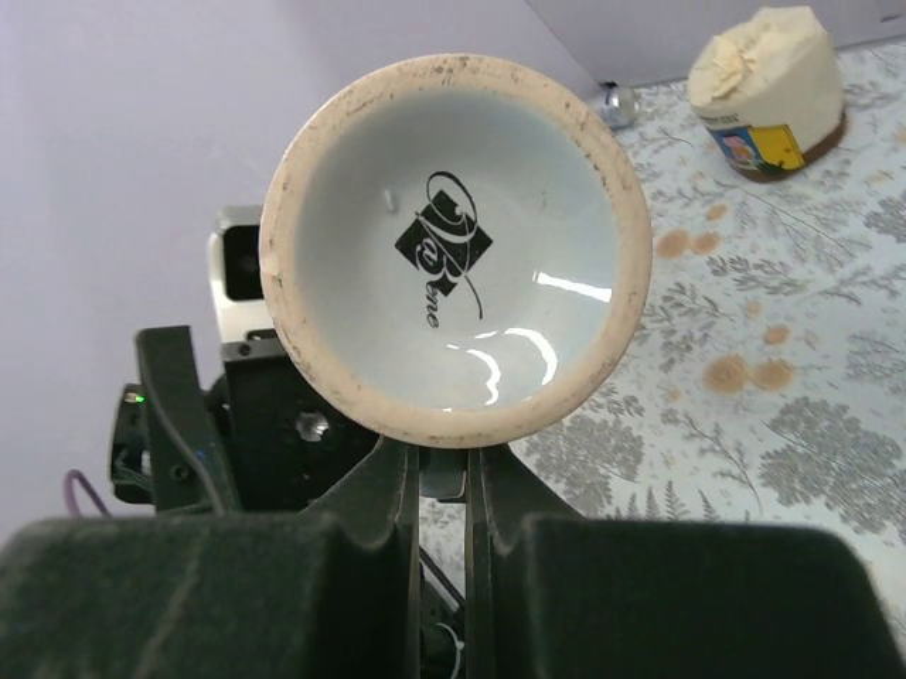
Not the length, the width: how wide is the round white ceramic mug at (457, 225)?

roughly 6.6 centimetres

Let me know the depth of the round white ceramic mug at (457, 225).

roughly 9.8 centimetres

